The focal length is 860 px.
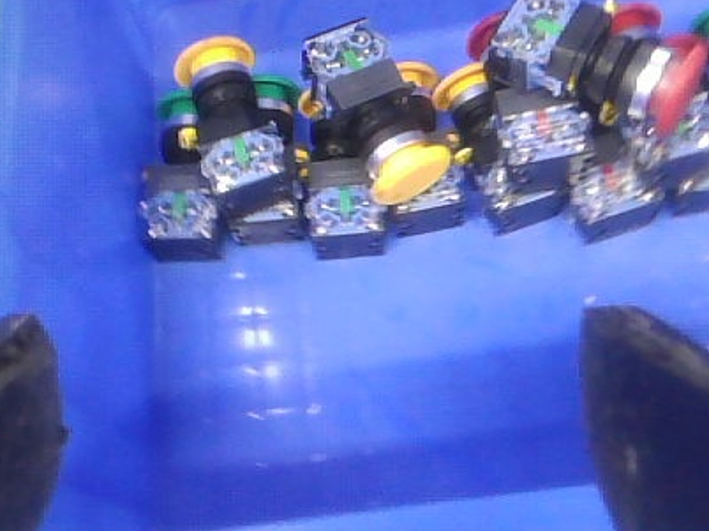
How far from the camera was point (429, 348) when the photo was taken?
387 mm

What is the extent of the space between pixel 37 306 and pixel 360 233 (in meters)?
0.148

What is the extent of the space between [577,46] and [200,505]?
0.790 feet

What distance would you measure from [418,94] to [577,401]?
15.2cm

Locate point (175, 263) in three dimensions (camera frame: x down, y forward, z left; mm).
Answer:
(-1, 412, 85)

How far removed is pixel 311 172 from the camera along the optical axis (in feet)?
1.283

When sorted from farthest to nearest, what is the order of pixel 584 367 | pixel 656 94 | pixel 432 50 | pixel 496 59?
pixel 432 50 > pixel 496 59 > pixel 656 94 > pixel 584 367

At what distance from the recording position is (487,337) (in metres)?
0.386

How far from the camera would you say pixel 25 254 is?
279mm

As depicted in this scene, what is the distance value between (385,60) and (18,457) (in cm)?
30.0

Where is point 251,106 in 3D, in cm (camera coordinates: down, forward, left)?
(-7.0, 37.6, 4.6)

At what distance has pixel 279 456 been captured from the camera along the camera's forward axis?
375 mm

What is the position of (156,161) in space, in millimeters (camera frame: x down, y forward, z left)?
(-52, 428, 100)

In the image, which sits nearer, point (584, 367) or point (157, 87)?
point (584, 367)

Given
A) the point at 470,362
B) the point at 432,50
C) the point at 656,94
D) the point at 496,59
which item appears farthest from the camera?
the point at 432,50

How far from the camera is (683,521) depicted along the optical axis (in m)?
0.091

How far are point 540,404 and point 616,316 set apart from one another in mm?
278

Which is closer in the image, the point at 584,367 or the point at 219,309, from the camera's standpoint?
the point at 584,367

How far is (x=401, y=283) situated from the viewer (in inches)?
15.72

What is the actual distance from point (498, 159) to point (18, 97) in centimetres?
19.8

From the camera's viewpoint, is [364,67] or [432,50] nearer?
[364,67]

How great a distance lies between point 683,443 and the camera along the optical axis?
3.53 inches

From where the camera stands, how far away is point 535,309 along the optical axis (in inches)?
15.31
